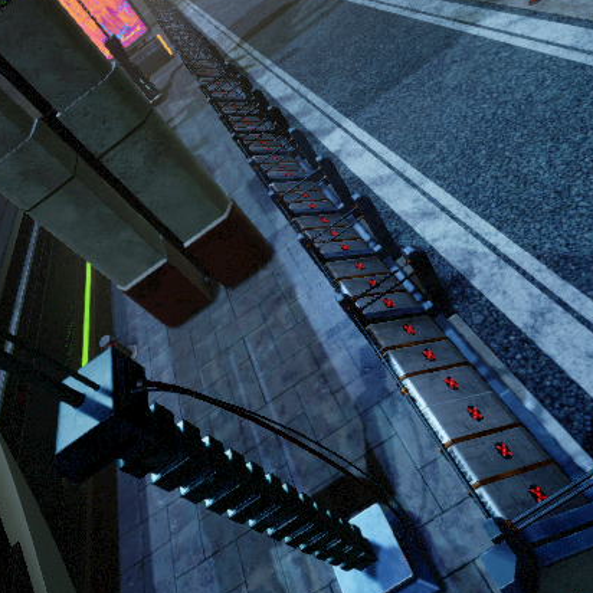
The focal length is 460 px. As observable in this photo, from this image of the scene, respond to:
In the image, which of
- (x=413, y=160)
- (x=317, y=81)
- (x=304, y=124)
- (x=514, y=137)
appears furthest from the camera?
(x=317, y=81)

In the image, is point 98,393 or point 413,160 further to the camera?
point 413,160

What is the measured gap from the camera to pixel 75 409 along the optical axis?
1869mm

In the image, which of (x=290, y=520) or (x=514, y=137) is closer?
(x=290, y=520)

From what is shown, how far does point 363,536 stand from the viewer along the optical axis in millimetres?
4032

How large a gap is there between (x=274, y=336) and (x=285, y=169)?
3200 millimetres

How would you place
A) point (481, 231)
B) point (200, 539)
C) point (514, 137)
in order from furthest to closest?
point (514, 137) → point (481, 231) → point (200, 539)

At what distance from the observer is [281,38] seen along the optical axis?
1353cm

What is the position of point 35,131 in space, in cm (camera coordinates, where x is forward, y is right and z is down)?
(540, -321, -204)

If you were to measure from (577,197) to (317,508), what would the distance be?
4.66 meters

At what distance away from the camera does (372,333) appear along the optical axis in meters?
4.93

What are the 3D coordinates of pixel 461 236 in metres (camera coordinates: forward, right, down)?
(5.98, 2.13, -0.80)

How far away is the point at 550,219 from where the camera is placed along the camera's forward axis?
5486 mm

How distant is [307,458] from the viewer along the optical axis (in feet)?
17.5

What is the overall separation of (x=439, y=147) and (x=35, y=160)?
5767mm

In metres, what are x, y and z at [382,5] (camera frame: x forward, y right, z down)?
(11.29, 2.21, -7.55)

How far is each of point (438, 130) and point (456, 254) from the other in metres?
2.69

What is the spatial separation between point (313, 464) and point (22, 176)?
4860 mm

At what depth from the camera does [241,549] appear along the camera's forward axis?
514 cm

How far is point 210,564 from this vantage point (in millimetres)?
5210

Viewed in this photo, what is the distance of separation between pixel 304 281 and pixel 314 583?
3751mm

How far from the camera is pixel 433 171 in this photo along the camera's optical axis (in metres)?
6.90

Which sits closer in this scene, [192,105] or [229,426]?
[229,426]
